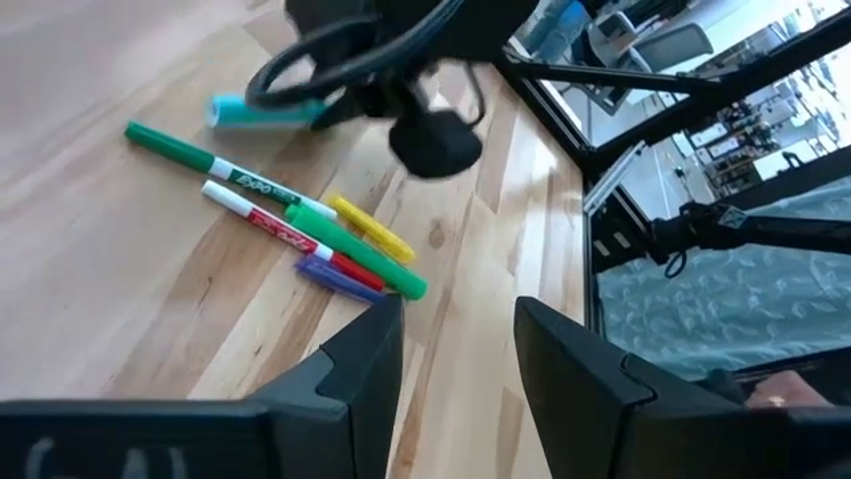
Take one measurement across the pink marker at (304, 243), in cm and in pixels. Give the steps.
Actual size ≈ 13.7 cm
Endpoints: (203, 184), (382, 288)
Size in pixels = √((382 − 203)² + (288 − 184)²) = 207 px
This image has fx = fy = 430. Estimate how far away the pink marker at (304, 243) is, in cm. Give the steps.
Depth = focal length × actual size ÷ size in pixels = 430 × 13.7 ÷ 207 = 28.5 cm
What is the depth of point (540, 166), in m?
0.647
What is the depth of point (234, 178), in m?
0.276
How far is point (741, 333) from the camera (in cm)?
204.6
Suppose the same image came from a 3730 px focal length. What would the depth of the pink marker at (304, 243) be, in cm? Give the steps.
Depth = focal length × actual size ÷ size in pixels = 3730 × 13.7 ÷ 207 = 246.9 cm
